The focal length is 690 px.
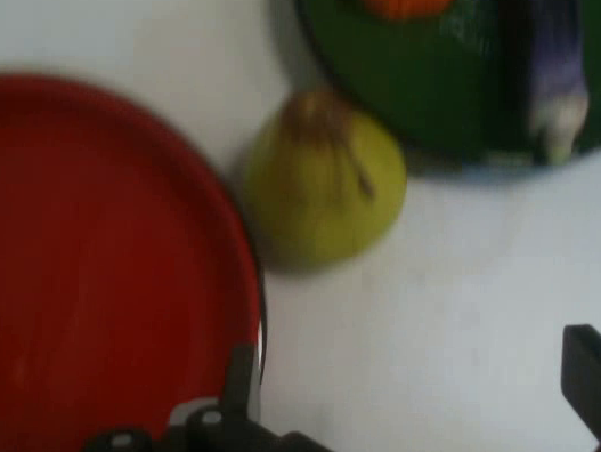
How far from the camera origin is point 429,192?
376 mm

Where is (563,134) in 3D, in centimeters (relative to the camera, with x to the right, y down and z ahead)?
(12.7, -4.4, 34.1)

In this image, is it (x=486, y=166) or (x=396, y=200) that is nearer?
(x=396, y=200)

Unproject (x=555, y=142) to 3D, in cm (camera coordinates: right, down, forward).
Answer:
(12.3, -4.0, 34.0)

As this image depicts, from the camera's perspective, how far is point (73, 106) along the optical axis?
34.6 centimetres

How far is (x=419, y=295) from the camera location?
0.362m

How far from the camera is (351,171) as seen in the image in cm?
29.1

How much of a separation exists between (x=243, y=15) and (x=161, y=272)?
0.503 feet

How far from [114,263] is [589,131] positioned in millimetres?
251

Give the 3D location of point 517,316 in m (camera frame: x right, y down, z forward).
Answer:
(0.113, 0.047, 0.364)

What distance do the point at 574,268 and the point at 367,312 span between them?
113mm

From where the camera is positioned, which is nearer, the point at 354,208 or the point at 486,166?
the point at 354,208

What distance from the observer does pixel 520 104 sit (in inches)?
14.21

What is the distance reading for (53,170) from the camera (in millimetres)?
354

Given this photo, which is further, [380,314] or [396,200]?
[380,314]

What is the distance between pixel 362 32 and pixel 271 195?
13.3 centimetres

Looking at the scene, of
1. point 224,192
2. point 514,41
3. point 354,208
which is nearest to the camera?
point 354,208

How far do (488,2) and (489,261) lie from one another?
0.149 metres

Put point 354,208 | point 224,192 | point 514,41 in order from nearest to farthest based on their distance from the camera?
1. point 354,208
2. point 224,192
3. point 514,41

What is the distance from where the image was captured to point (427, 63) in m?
0.390

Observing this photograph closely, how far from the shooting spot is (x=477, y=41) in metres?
0.395

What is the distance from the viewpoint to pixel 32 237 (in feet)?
1.136

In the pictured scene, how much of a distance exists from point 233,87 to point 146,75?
4.8cm
